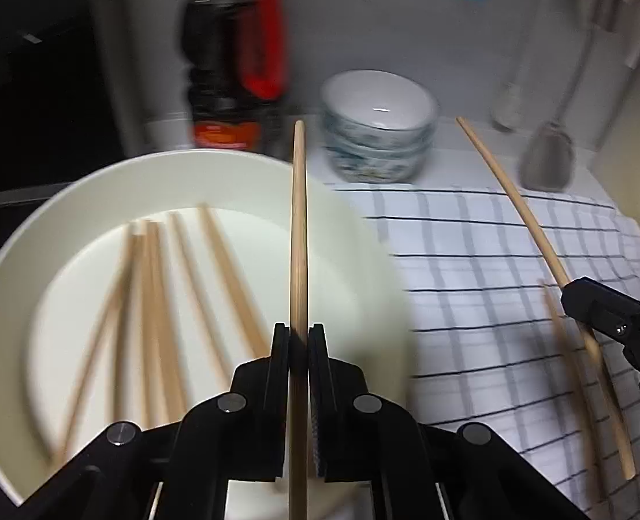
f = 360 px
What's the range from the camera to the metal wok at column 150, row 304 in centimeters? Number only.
can't see any metal wok
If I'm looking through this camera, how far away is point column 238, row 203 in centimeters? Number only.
29.6
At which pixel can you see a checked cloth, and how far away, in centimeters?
column 501, row 275, 32.4 cm
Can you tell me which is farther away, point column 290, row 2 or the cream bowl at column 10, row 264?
point column 290, row 2
